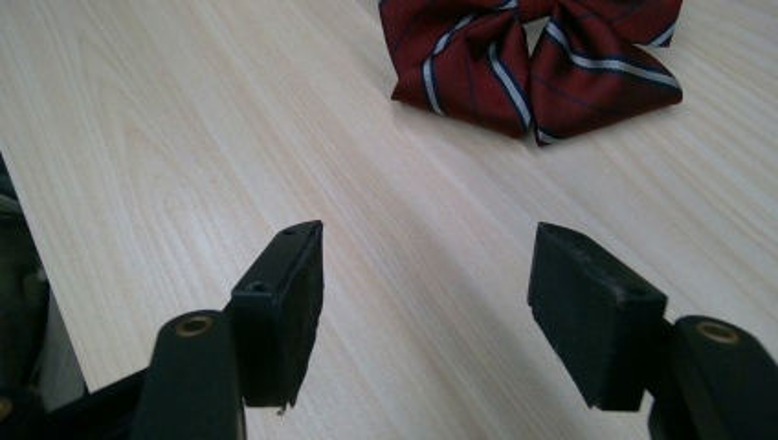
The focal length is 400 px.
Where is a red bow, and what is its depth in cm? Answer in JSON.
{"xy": [588, 81], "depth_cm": 17.2}
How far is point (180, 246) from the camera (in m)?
0.195
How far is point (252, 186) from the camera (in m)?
0.200
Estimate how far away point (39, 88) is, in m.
0.239
